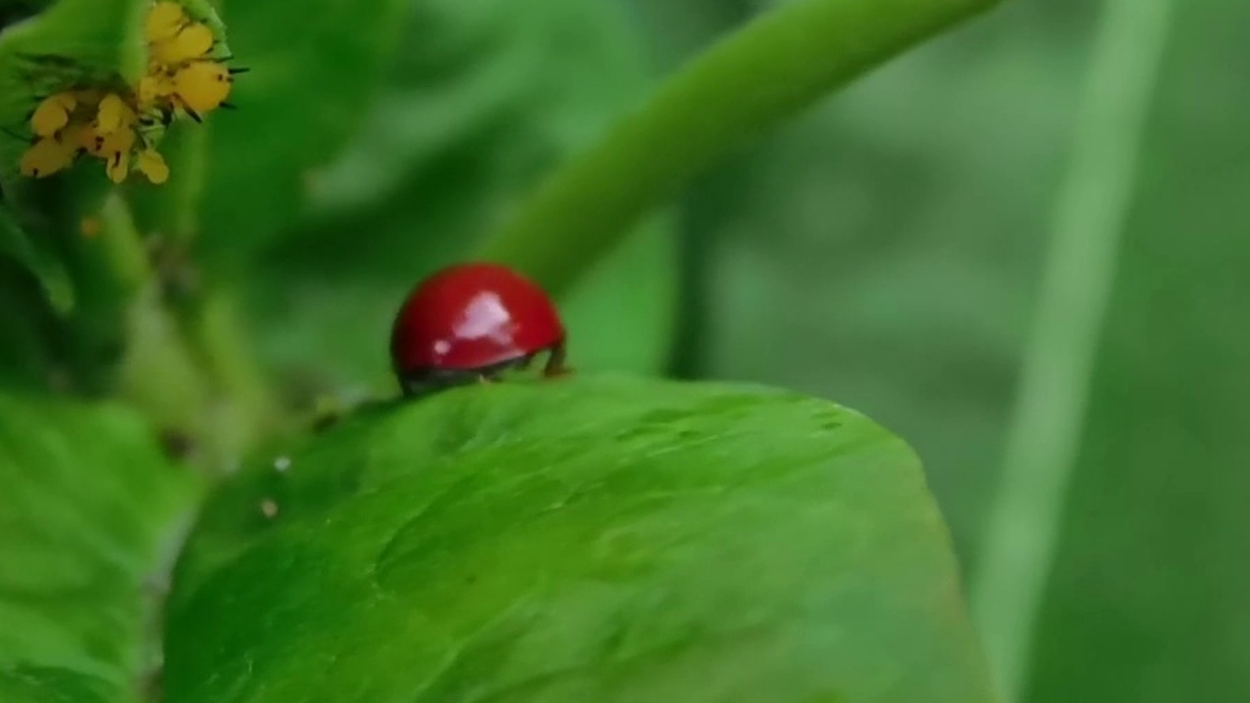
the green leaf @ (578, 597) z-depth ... 79 millimetres
